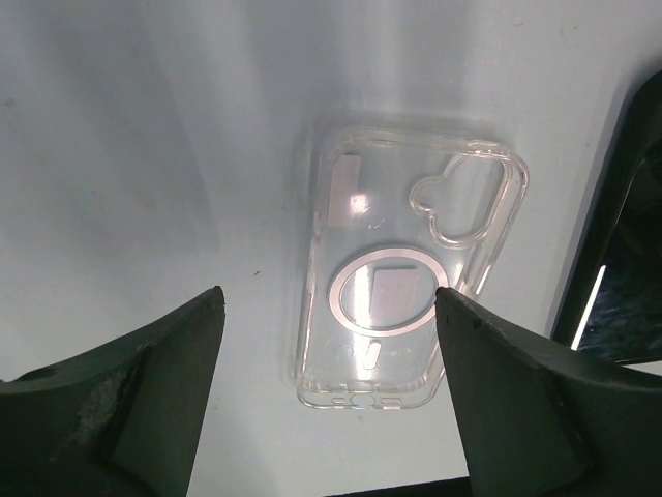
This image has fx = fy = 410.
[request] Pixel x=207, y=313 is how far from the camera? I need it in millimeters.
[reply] Looks like 129 millimeters.
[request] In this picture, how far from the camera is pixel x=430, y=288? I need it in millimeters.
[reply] It's 186 millimeters away.
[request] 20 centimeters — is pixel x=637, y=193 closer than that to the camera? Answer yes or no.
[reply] yes
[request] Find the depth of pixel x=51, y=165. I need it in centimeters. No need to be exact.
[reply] It's 14 centimeters away.
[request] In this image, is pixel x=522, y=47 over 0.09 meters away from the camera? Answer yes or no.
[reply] yes
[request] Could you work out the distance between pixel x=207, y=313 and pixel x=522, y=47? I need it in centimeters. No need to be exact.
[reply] Looks like 13 centimeters.
